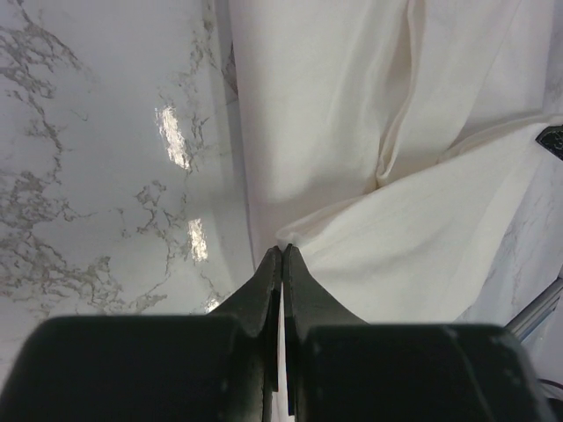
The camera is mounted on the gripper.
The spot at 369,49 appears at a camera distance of 16.3 centimetres.
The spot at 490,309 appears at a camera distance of 46.7 centimetres.
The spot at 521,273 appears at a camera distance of 48.5 centimetres.
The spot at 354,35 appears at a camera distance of 15.7 centimetres.
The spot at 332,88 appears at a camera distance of 15.9 centimetres.
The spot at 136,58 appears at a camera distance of 12.2 centimetres.
